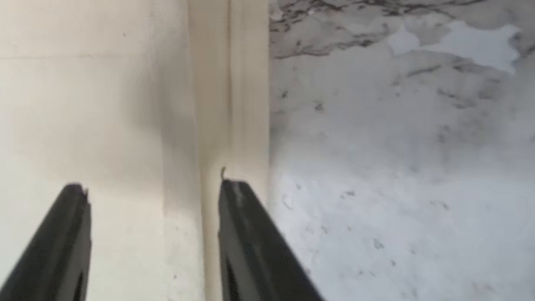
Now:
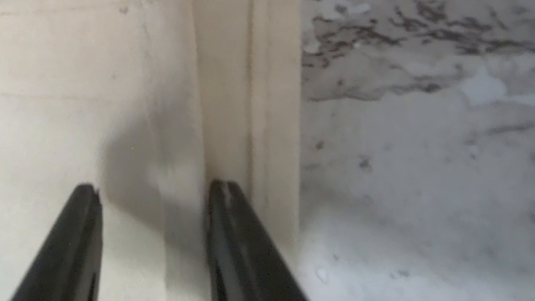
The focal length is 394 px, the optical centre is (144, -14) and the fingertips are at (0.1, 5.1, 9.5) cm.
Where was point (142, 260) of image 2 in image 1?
[143, 192]
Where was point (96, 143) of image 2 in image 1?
[106, 93]
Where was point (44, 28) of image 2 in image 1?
out of view
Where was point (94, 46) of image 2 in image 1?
[109, 9]
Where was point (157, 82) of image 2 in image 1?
[160, 36]
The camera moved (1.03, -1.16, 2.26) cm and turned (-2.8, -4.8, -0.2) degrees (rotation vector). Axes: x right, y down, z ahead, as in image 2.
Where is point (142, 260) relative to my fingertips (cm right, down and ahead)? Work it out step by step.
Same point in image 1: (143, 192)
Lens distortion: small
With the camera's turn undone = (143, 192) rotated by (2.8, 4.8, 0.2) degrees = (175, 169)
Disparity in y = 169 − 260 = -91 px
Pixels from centre = 169 − (-14) = 183 px
Depth = (focal length × move down − pixels from centre × move ahead) ÷ disparity = (394 × (-1.16) − 183 × 2.26) ÷ (-91) = (-457.04 − 413.58) ÷ (-91) = -870.62 ÷ (-91) = 9.6 cm
Right of the camera ≈ -0.1 cm
Down from the camera ≈ 6.2 cm
From the fingertips = (right, down, depth) − fingertips = (-0.1, 6.2, 9.6) − (0.1, 5.1, 9.5) = (-0.2, 1.1, 0.1) cm
Between the fingers? maybe
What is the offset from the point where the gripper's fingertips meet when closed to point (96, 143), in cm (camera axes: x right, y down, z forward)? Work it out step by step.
Same point in image 1: (106, 93)
Lens distortion: small
With the camera's turn undone = (106, 93) rotated by (2.8, 4.8, 0.2) degrees = (139, 72)
Disparity in y = 72 − 143 = -71 px
Pixels from centre = 72 − (-14) = 86 px
Depth = (focal length × move down − pixels from centre × move ahead) ÷ disparity = (394 × (-1.16) − 86 × 2.26) ÷ (-71) = (-457.04 − 194.36) ÷ (-71) = -651.4 ÷ (-71) = 9.2 cm
Right of the camera ≈ -1.1 cm
Down from the camera ≈ 3.4 cm
From the fingertips = (right, down, depth) − fingertips = (-1.1, 3.4, 9.2) − (0.1, 5.1, 9.5) = (-1.2, -1.7, -0.3) cm
Between the fingers? maybe
